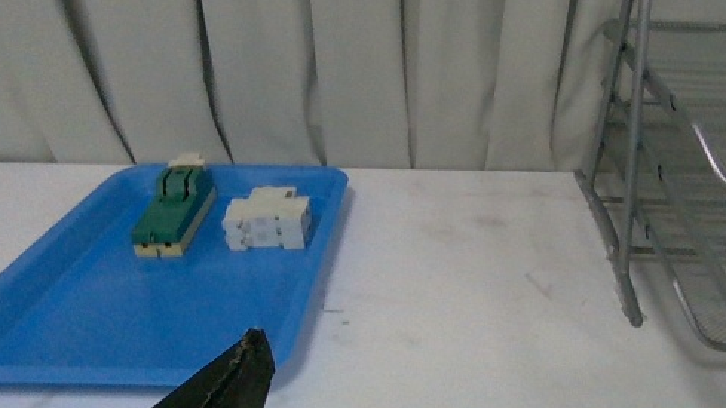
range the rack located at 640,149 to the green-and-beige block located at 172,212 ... 45cm
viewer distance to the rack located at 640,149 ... 51cm
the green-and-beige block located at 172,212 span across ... 5cm
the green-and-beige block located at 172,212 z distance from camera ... 59cm
